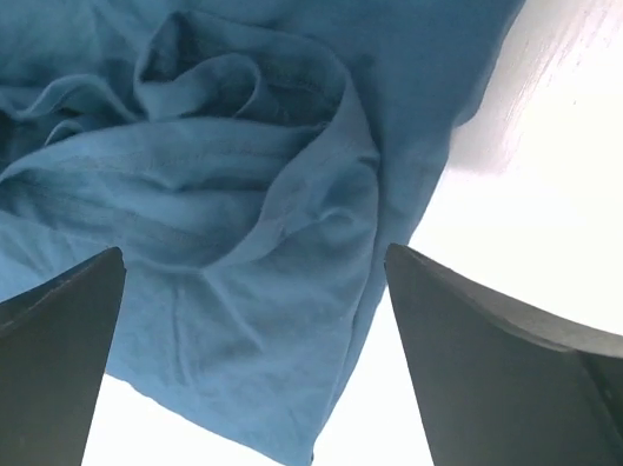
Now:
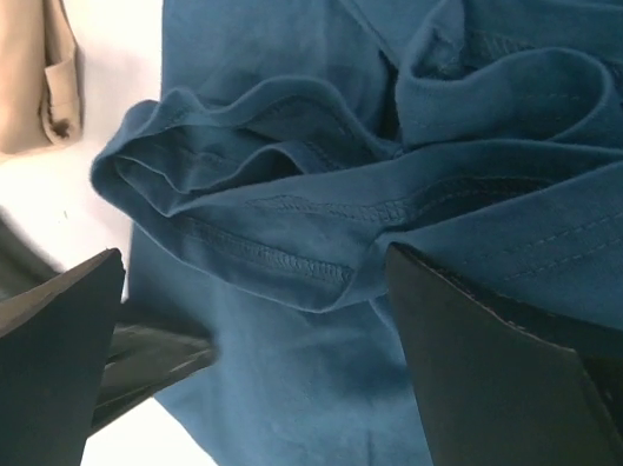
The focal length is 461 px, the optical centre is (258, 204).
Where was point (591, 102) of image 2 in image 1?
moved
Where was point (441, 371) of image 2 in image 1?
on the gripper
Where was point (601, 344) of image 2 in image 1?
on the gripper
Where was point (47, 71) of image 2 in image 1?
out of view
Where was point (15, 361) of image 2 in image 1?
on the gripper
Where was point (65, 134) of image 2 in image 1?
out of view
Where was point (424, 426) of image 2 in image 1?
on the gripper
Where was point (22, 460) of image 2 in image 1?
on the gripper
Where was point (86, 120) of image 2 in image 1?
out of view
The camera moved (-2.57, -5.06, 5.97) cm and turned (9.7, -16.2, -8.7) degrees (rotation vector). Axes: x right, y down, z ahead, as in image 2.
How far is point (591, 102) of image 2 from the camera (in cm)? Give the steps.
Match in image 1: it moved, so can't triangulate
Depth ≈ 11.2 cm
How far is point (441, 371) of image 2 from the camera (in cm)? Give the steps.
Match in image 1: it moves with the camera, so can't triangulate
Depth ≈ 10.7 cm
